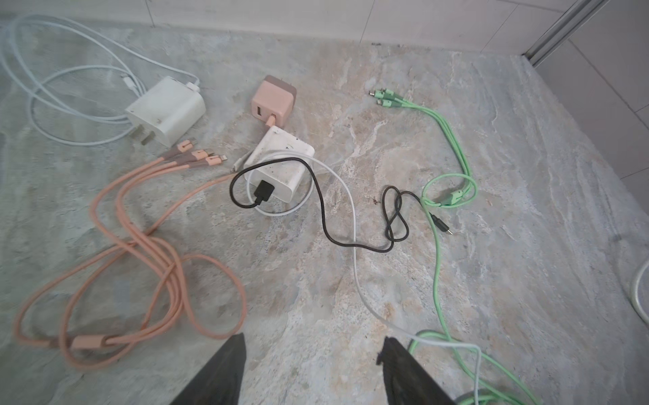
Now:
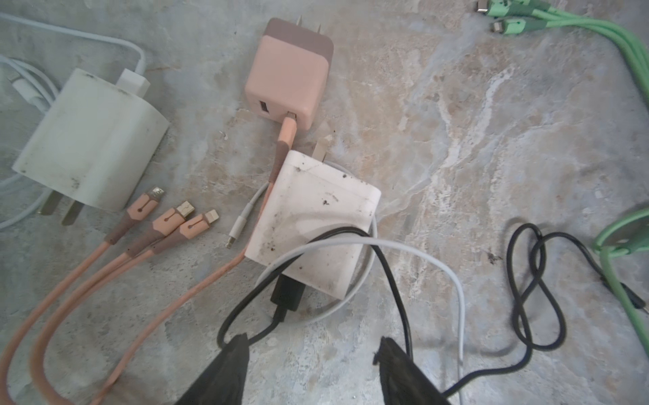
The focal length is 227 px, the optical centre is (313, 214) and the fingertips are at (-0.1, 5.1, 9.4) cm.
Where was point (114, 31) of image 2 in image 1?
[180, 68]
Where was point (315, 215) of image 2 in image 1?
[281, 151]
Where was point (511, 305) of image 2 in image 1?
[385, 225]
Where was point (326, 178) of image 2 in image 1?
[288, 138]
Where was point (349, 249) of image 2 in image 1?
[297, 168]
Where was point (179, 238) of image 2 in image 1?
[204, 163]
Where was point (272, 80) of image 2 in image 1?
[265, 98]
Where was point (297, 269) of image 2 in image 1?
[270, 172]
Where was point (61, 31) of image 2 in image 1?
[151, 62]
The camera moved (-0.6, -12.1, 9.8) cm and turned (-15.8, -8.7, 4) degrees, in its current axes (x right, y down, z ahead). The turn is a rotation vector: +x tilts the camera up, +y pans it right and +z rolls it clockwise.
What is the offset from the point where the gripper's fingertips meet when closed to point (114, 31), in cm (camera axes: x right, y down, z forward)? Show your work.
In image 1: (180, 68)
Lens distortion: small
Without the rotation = (180, 68) rotated by (15.8, 8.7, -4) degrees = (184, -11)
Disparity in x = 184 − 114 = 70 px
Pixels from centre = 184 − 313 = -129 px
Depth = (focal length × move right − pixels from centre × move ahead) ÷ disparity = (227 × (-0.6) − (-129) × 9.8) ÷ 70 = (-136.2 − (-1264.2)) ÷ 70 = 1128 ÷ 70 = 16.1 cm
Right of the camera ≈ -14.1 cm
Down from the camera ≈ -12.2 cm
Offset = (right, down, depth) − fingertips = (-14.1, -12.2, 16.1) − (-0.1, 5.1, 9.4) = (-14.0, -17.3, 6.7) cm
Between the fingers? no
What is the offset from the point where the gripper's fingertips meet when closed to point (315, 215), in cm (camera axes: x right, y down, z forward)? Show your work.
In image 1: (281, 151)
Lens distortion: small
Without the rotation = (281, 151) rotated by (15.8, 8.7, -4) degrees = (307, 79)
Disparity in y = 79 − 215 = -136 px
Pixels from centre = 79 − 214 = -135 px
Depth = (focal length × move down − pixels from centre × move ahead) ÷ disparity = (227 × (-12.1) − (-135) × 9.8) ÷ (-136) = (-2746.7 − (-1323)) ÷ (-136) = -1423.7 ÷ (-136) = 10.5 cm
Right of the camera = (x − centre x) × depth ÷ focal length = (315 − 313) × 10.5 ÷ 227 = 0.1 cm
Down from the camera = (y − centre y) × depth ÷ focal length = (215 − 214) × 10.5 ÷ 227 = 0.0 cm
Offset = (right, down, depth) − fingertips = (0.1, 0.0, 10.5) − (-0.1, 5.1, 9.4) = (0.2, -5.1, 1.1) cm
Between the fingers? no
